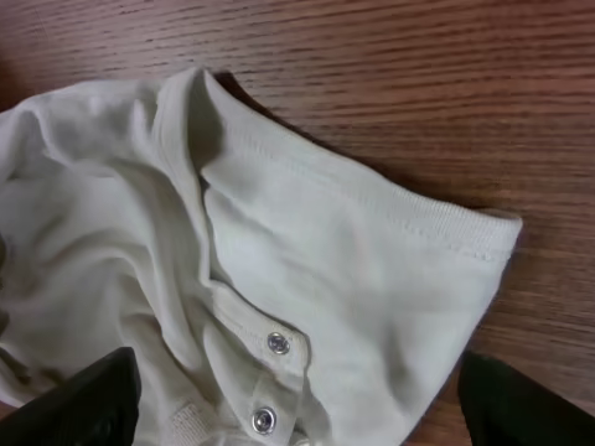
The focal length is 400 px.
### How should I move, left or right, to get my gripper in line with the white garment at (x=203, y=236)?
With the gripper as reference, the white garment sits to the left.

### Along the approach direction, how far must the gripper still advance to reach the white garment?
Measured along the approach axis, the fingertips are short of the white garment by 7.6 cm.

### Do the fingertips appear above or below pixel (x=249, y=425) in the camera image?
In the camera image, the fingertips are above pixel (x=249, y=425).

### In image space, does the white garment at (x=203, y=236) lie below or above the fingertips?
The white garment at (x=203, y=236) appears above the fingertips in the image.

